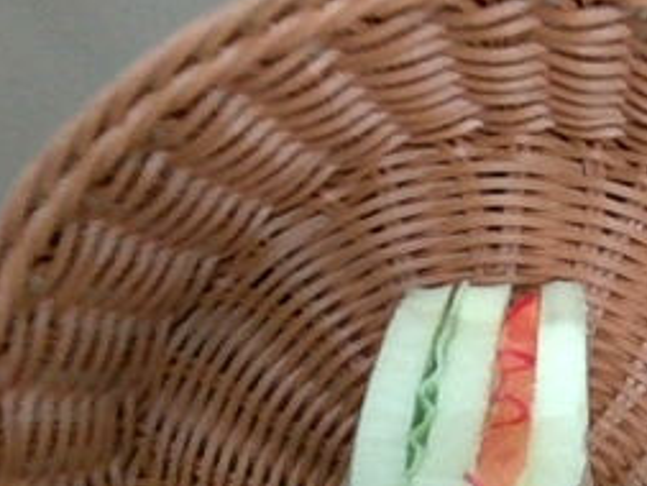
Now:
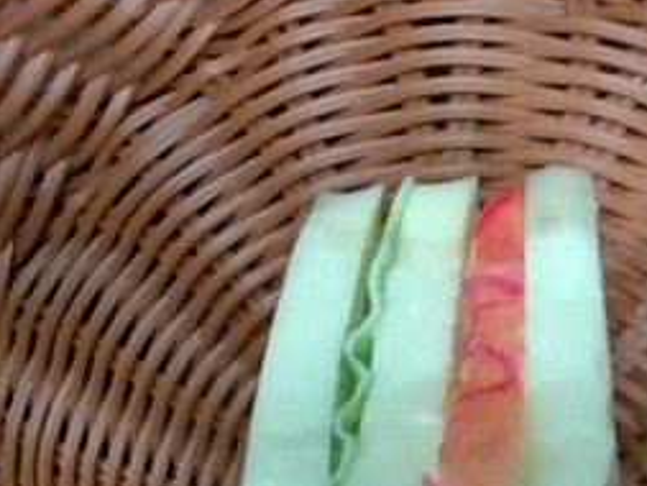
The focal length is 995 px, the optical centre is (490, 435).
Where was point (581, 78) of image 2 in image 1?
[593, 219]
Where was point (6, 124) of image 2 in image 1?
[187, 231]
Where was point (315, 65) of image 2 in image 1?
[406, 198]
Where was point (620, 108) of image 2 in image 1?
[619, 242]
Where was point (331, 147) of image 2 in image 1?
[415, 257]
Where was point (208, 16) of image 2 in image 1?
[332, 160]
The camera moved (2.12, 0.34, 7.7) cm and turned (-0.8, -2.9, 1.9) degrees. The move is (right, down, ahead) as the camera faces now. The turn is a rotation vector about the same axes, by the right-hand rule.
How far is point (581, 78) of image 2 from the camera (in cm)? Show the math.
Same point in image 1: (593, 219)
Lens distortion: small
Without the rotation = (593, 219) rotated by (0.8, 2.9, -1.9) degrees = (637, 199)
Shift in y = 199 − 78 = 121 px
Pixels from centre = 199 − 435 = -236 px
Depth = (focal length × move down − pixels from centre × move ahead) / shift = (995 × 0.34 − (-236) × 7.7) / 121 = (338.3 − (-1817.2)) / 121 = 2155.5 / 121 = 17.8 cm
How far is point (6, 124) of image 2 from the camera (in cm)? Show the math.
Same point in image 1: (187, 231)
Lens distortion: small
Without the rotation = (187, 231) rotated by (0.8, 2.9, -1.9) degrees = (234, 229)
Shift in x = 234 − 6 = 228 px
Pixels from centre = 234 − 490 = -256 px
Depth = (focal length × move right − pixels from centre × move ahead) / shift = (995 × 2.12 − (-256) × 7.7) / 228 = (2109.4 − (-1971.2)) / 228 = 4080.6 / 228 = 17.9 cm
